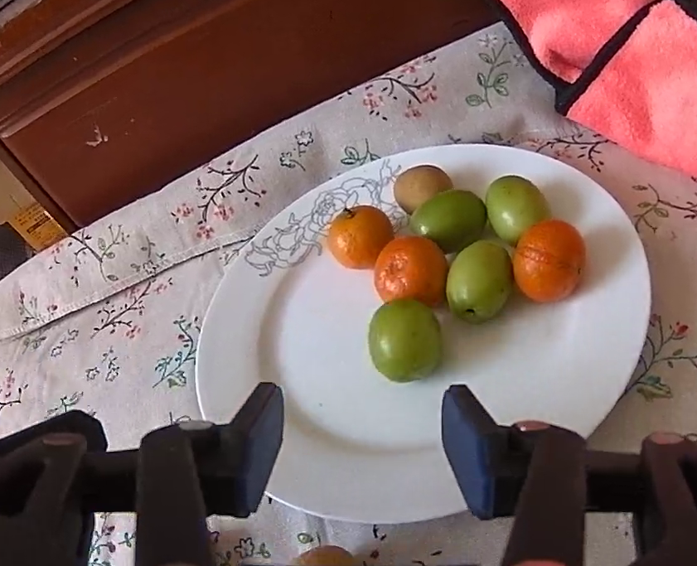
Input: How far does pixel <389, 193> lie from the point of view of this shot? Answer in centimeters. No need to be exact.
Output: ~32 centimeters.
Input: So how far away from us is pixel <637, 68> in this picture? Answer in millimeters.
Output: ~276 millimeters.
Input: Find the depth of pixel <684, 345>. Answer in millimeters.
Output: ~216 millimeters.
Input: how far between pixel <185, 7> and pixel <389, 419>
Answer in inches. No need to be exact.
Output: ~9 inches.
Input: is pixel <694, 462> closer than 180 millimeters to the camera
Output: Yes.
